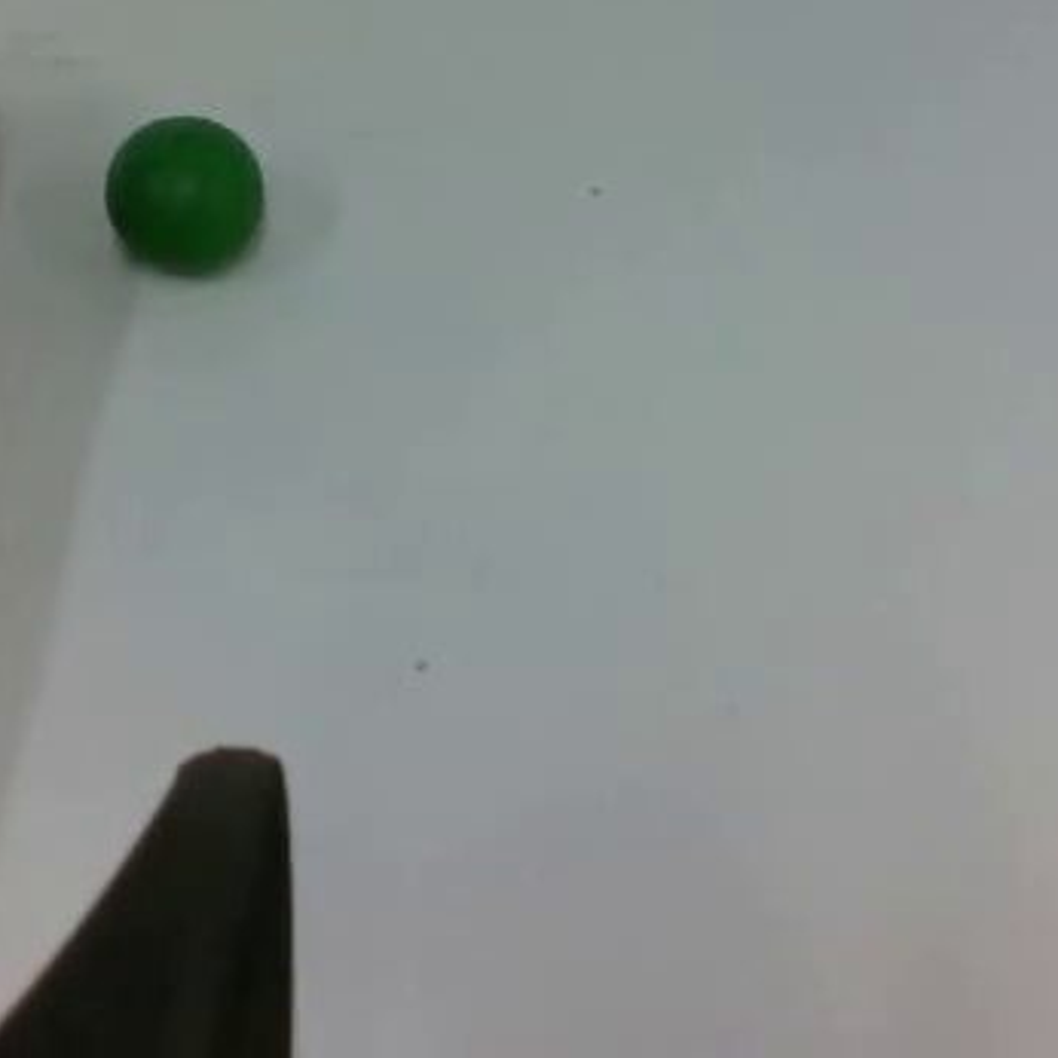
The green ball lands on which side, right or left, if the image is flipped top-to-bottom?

left

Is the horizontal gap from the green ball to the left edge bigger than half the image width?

no

